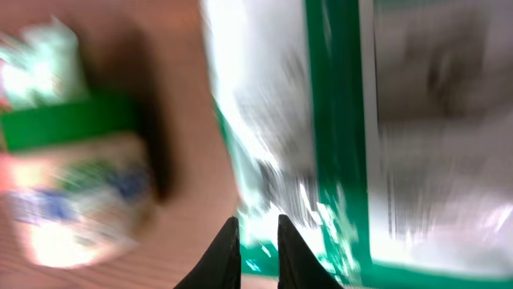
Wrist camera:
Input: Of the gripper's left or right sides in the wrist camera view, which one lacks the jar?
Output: right
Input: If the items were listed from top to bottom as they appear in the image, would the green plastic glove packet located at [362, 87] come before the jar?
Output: yes
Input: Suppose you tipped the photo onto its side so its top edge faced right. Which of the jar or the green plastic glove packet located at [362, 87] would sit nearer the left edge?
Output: the jar
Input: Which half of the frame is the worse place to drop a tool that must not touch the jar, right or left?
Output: left
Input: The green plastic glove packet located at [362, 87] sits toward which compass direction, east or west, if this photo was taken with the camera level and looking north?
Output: east
